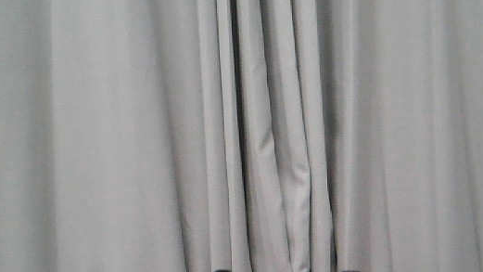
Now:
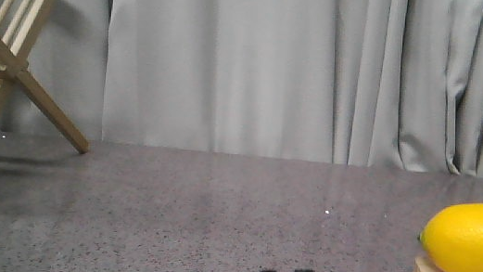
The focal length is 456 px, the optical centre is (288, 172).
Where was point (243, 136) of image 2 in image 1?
out of view
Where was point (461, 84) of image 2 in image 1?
[305, 268]
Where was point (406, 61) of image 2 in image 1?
[253, 254]
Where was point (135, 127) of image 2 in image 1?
out of view
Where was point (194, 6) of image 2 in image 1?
[27, 240]
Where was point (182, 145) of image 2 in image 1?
out of view
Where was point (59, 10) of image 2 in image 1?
out of view
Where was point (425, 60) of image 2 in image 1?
[270, 253]
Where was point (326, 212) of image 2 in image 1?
out of view
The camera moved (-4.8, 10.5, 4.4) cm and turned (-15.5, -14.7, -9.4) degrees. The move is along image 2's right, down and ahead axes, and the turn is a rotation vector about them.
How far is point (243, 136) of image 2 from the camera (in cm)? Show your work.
In image 1: out of view, so can't triangulate
Estimated depth ≈ 74.8 cm
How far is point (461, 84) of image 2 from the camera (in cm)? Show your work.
In image 1: (305, 268)
Lens distortion: small
Corrected for the turn = (305, 268) rotated by (15.5, 14.7, 9.4) degrees = (418, 156)
Shift in y = 156 - 84 = 72 px
Pixels from centre = 156 - 172 = -16 px
Depth = (focal length · move down - pixels from centre · move ahead) / shift = (456 · 10.5 - (-16) · 4.4) / 72 = (4788 - (-70.4)) / 72 = 4858.4 / 72 = 67.5 cm
